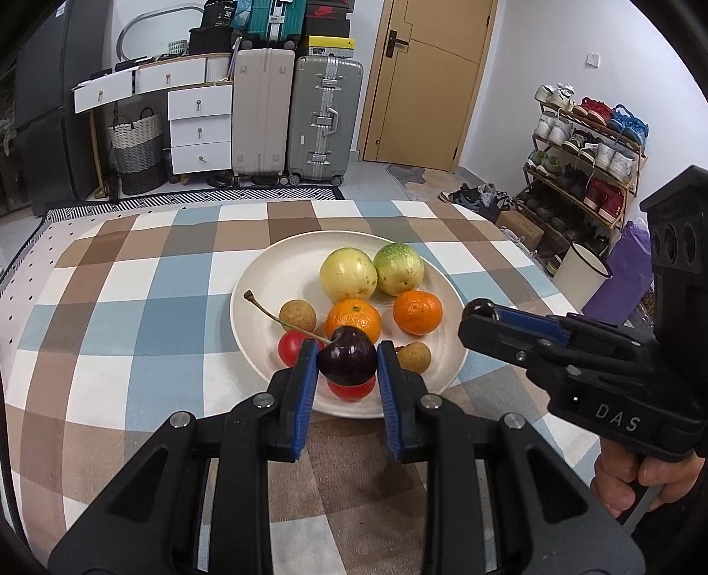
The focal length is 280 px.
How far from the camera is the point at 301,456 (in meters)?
0.17

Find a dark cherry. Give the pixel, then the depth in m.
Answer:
[346,361], 0.125 m

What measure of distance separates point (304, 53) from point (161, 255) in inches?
61.16

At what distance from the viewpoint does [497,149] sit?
223.8 centimetres

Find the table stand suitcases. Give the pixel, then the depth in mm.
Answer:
[325, 119], 1353 mm

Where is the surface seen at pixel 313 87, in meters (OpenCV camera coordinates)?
(-0.212, -1.062, 1.187)

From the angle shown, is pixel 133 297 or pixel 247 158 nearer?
pixel 133 297

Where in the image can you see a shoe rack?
(581, 145)

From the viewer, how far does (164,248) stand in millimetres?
305

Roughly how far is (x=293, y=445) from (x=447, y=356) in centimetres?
21.3

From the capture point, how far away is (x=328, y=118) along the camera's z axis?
4.438ft

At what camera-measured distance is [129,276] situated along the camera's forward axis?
0.848ft

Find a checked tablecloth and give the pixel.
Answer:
(128, 318)

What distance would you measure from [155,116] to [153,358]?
1.68 meters

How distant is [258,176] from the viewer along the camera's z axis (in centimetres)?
149.8

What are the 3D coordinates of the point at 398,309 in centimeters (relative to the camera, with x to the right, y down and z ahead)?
(4.2, 2.1, 26.0)

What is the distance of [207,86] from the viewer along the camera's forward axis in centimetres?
99.7

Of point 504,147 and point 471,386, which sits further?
point 504,147

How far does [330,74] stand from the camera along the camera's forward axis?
3.789 feet

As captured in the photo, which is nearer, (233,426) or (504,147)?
(233,426)

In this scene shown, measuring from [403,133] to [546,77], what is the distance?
1.54m

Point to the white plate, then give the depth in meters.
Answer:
(269, 281), 0.283 meters
